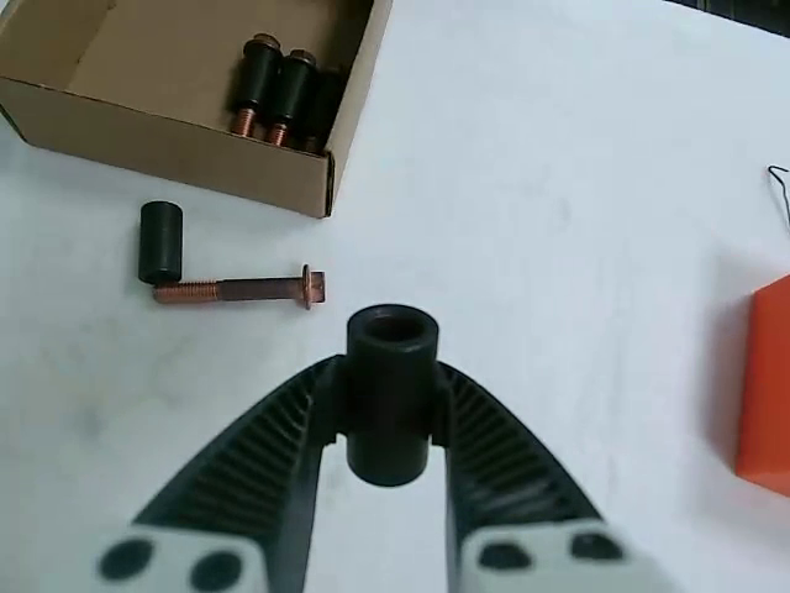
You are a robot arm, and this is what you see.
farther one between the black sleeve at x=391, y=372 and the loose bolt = The loose bolt
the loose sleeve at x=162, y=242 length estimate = 4 centimetres
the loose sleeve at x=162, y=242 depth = 24 centimetres
